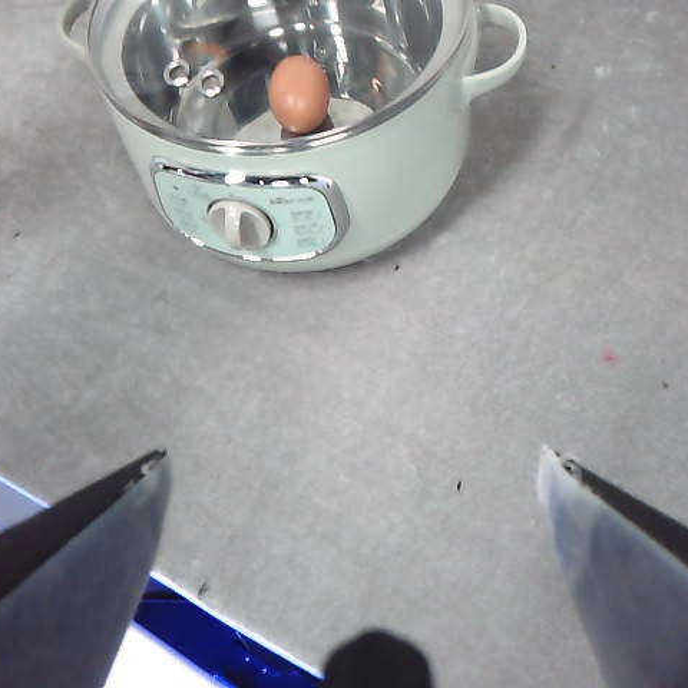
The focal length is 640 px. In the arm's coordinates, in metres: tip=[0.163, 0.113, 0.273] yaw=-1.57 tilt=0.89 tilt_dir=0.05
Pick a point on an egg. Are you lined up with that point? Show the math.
Egg: pixel (301, 89)
Spot straight below the gripper: (389, 622)
Offset right in the image ~ -0.055 m
Offset up in the image ~ 0.320 m
Image right, in the arm's axes = (cos(yaw), sin(yaw)) = (cos(-1.57), sin(-1.57)) = (0.001, -1.000)
Image up, in the arm's axes = (-sin(yaw), cos(yaw)) = (1.000, 0.001)
Move = offset right * image right + offset up * image up = -0.055 * (0.001, -1.000) + 0.320 * (1.000, 0.001) = (0.320, 0.055) m
Target = tip + move = (0.163, 0.113) + (0.320, 0.055) = (0.483, 0.168) m
Length of the move = sqrt(0.320**2 + 0.055**2) = 0.325 m
Lined up (within 0.02 m)? 0.325 >= 0.02, so no
